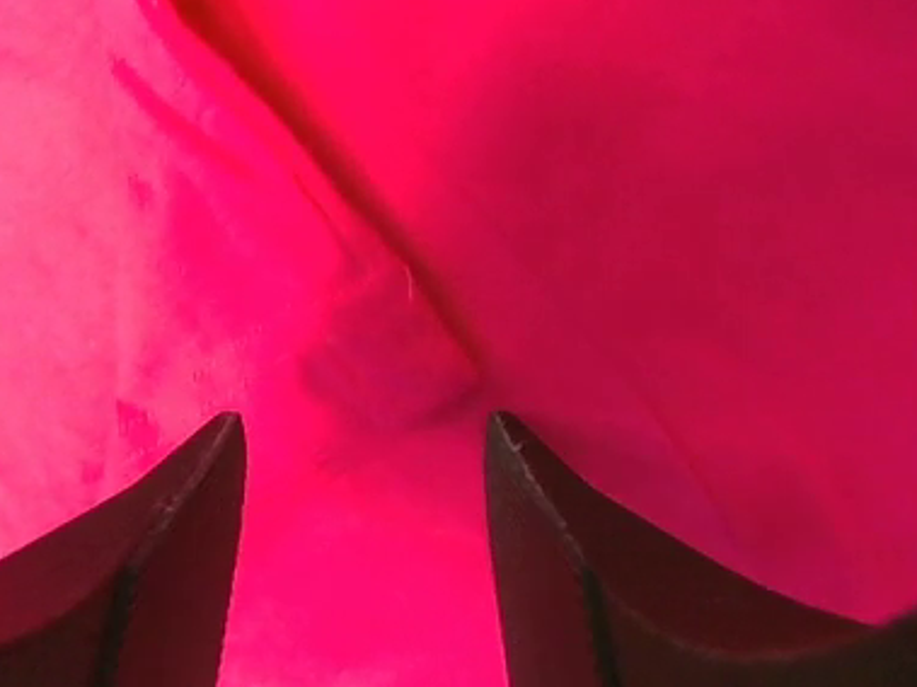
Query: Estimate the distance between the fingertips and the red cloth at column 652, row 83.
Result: 6.8 cm.
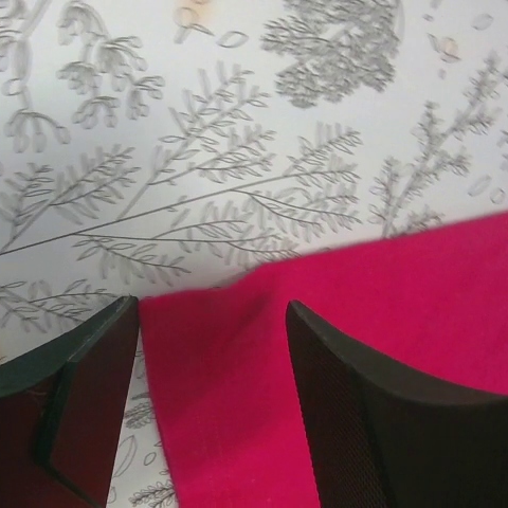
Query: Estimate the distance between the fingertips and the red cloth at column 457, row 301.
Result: 11.7 cm.
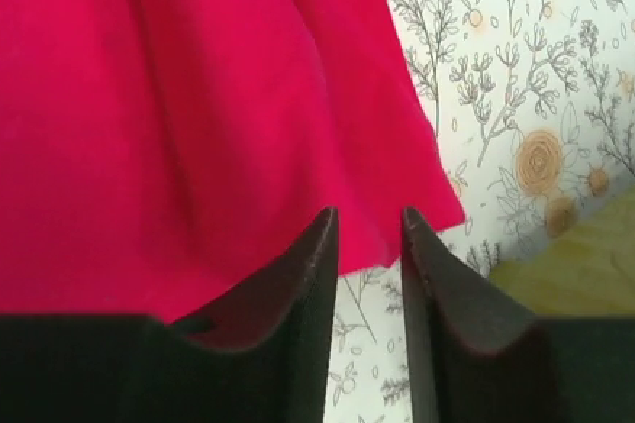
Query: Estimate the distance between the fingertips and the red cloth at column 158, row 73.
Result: 12.1 cm.
